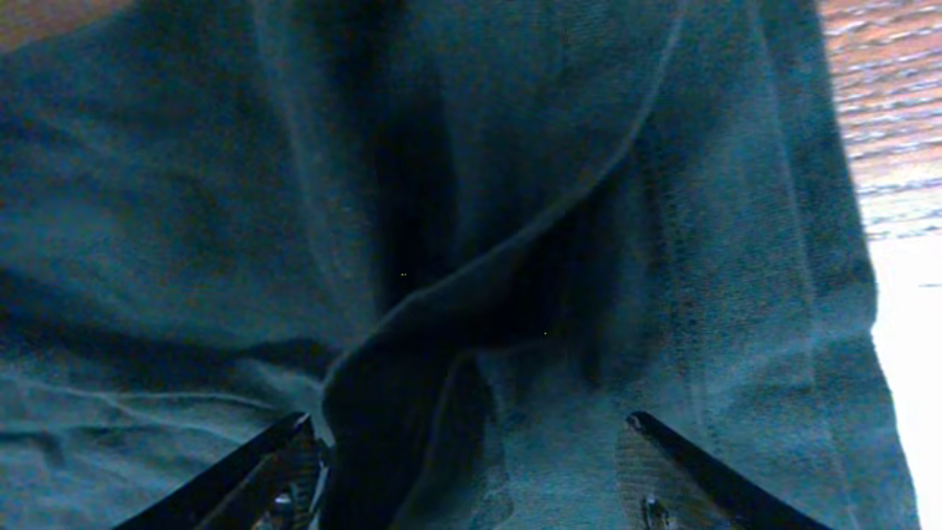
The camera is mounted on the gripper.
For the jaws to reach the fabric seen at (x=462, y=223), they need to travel 0 centimeters left, 3 centimeters up and 3 centimeters forward.
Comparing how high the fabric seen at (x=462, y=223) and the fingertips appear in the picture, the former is higher.
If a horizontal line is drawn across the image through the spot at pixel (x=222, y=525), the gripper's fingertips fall above it.
